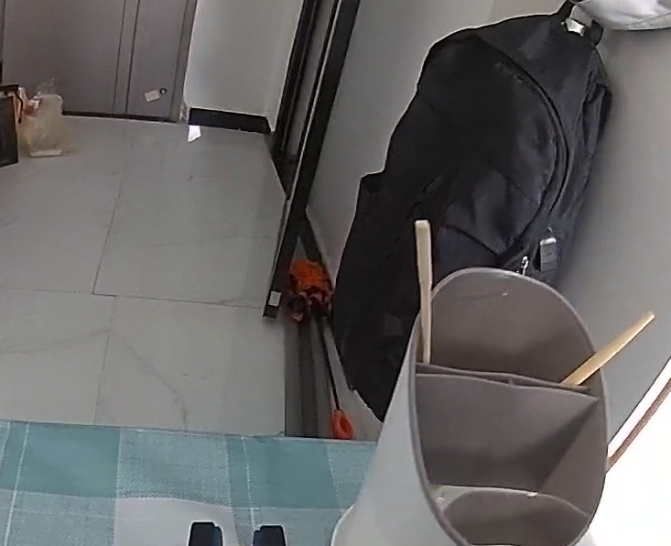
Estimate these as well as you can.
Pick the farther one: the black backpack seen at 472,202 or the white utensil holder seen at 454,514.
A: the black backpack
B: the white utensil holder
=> A: the black backpack
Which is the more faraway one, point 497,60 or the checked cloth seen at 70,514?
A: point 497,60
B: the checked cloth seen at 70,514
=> A: point 497,60
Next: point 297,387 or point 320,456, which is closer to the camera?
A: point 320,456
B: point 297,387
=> A: point 320,456
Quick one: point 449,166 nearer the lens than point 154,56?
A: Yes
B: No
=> A: Yes
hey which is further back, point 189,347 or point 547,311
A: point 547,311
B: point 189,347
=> B: point 189,347
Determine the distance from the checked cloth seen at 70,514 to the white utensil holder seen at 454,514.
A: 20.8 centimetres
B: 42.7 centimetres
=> A: 20.8 centimetres
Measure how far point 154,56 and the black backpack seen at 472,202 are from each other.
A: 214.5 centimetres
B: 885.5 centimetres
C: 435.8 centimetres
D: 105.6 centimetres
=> A: 214.5 centimetres
